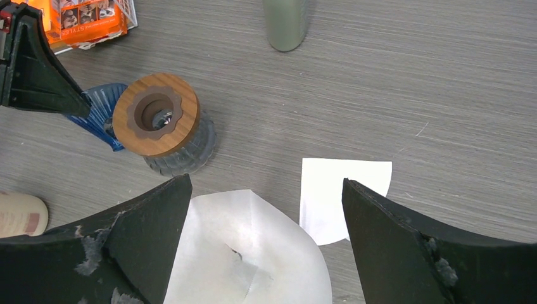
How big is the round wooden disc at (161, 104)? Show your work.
Real size ≈ 9.9 cm
Opposite edges: (137, 154), (176, 76)
Size in pixels = √((176 - 137)² + (154 - 76)²) = 87 px
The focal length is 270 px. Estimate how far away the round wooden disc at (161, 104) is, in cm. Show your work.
Depth = focal length · real size / size in pixels = 270 · 9.9 / 87 = 30.7 cm
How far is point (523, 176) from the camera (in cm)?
35.0
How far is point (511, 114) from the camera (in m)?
0.373
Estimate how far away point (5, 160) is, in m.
0.434
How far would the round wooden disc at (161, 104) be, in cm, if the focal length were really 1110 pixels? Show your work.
Depth = focal length · real size / size in pixels = 1110 · 9.9 / 87 = 126.3 cm
